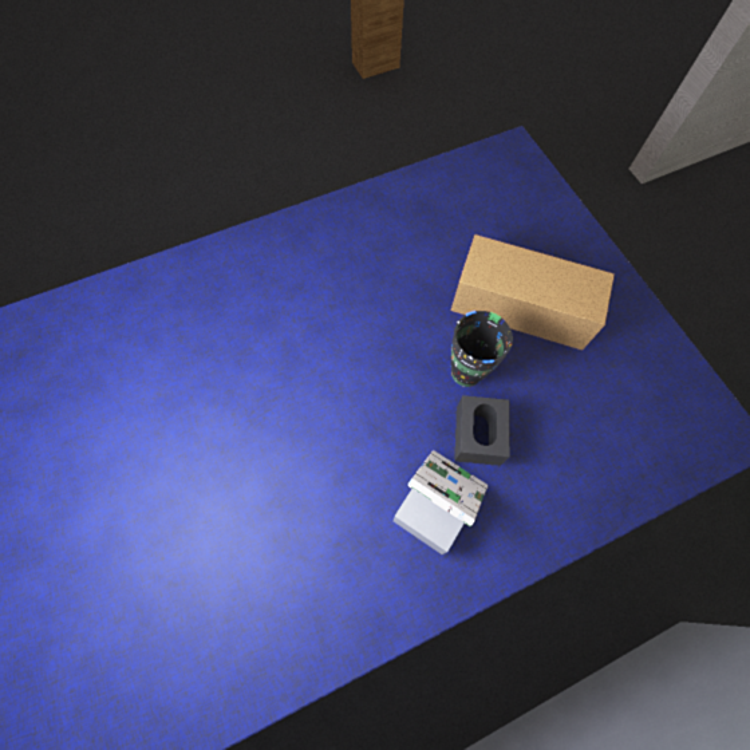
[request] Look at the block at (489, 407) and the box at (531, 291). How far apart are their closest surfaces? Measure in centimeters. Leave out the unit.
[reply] 15
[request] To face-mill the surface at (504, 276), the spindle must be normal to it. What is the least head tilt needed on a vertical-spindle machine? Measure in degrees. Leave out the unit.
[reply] 0
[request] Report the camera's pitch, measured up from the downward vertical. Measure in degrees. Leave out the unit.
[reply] 23
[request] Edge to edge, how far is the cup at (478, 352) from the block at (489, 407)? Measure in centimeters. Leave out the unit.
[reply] 3
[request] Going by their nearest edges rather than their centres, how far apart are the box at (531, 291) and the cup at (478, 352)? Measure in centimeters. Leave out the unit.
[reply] 6
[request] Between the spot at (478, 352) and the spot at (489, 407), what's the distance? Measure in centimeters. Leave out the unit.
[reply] 10
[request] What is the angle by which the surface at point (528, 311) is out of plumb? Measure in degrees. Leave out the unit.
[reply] 0
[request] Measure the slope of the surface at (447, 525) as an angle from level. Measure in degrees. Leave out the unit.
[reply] 0
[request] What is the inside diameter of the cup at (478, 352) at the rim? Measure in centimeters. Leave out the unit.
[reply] 8
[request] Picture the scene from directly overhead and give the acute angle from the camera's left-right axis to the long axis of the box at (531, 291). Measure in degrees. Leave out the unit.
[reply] 19
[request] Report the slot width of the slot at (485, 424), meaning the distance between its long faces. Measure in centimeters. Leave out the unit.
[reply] 3
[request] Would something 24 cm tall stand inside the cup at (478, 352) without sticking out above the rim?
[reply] No
